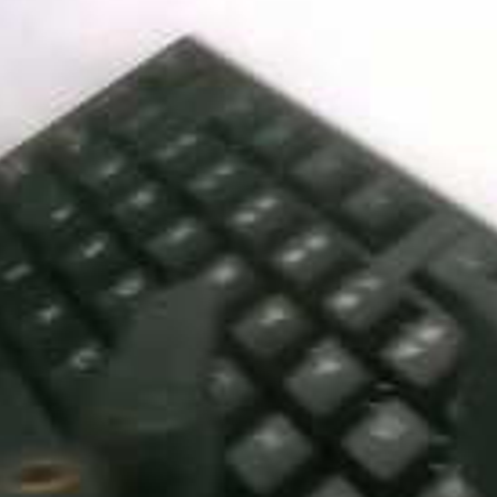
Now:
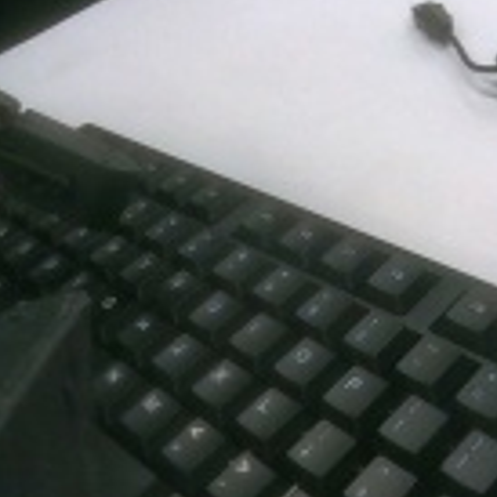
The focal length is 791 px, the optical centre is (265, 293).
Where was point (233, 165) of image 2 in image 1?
[393, 122]
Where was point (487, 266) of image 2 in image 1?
out of view
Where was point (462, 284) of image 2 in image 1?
out of view
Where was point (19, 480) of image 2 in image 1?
on the gripper
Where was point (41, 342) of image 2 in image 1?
on the gripper
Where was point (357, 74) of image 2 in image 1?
out of view
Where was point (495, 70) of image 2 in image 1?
out of view
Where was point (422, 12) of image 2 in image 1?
out of view
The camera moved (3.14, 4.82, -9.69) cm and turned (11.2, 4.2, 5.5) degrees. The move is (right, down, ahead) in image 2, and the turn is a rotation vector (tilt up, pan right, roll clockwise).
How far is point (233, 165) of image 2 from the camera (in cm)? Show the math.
Same point in image 1: (393, 122)
Lens distortion: small
Corrected for the turn = (393, 122) rotated by (-11.2, -4.2, -5.5) degrees = (323, 272)
Parallax in y = 272 - 165 = 107 px
Pixels from centre = 272 - 293 = -21 px
Depth = (focal length · move down - pixels from centre · move ahead) / parallax = (791 · 4.82 - (-21) · (-9.69)) / 107 = (3812.62 - 203.49) / 107 = 3609.13 / 107 = 33.7 cm
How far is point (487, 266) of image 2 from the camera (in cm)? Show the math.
Same point in image 1: out of view, so can't triangulate
Depth by eye ≈ 26.0 cm
